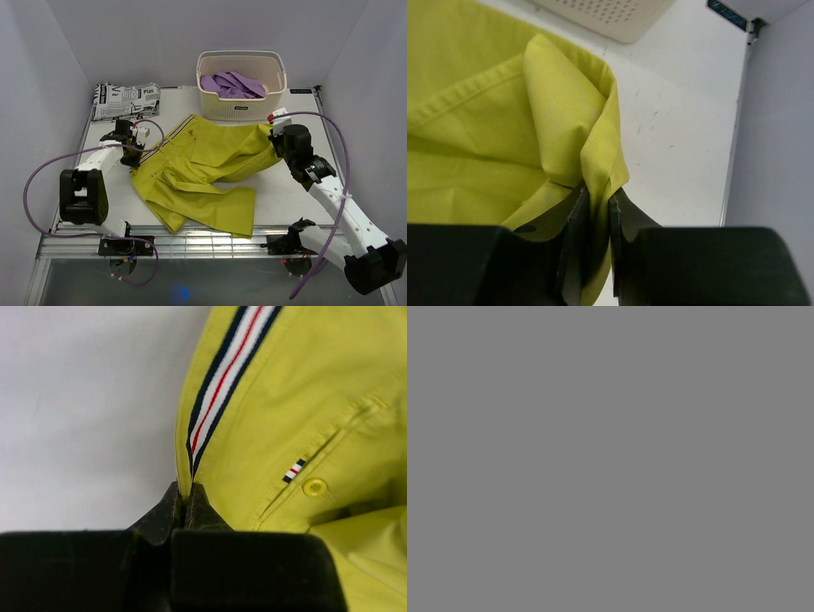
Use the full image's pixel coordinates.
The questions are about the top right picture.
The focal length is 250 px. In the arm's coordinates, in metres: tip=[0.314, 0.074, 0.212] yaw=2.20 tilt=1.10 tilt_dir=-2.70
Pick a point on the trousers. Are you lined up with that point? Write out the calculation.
Trousers: at (560, 114)
Where the gripper would land, going straight down: (554, 193)
Offset right in the picture ≈ -0.026 m, ignoring height (the point only appears right of the landing spot because of the viewpoint)
Offset up in the picture ≈ 0.040 m
Picture right, in the arm's axes = (cos(yaw), sin(yaw)) = (cos(2.20), sin(2.20)) = (-0.589, 0.808)
Picture up, in the arm's axes = (-sin(yaw), cos(yaw)) = (-0.808, -0.589)
Move = offset right × picture right + offset up × picture up = -0.026 × (-0.589, 0.808) + 0.040 × (-0.808, -0.589) = (-0.017, -0.045) m
Target = tip + move = (0.314, 0.074) + (-0.017, -0.045) = (0.297, 0.029) m
Distance to move = √((-0.017)² + (-0.045)²) = 0.048 m
Lined up (within 0.02 m)? 0.048 ≥ 0.02, so no
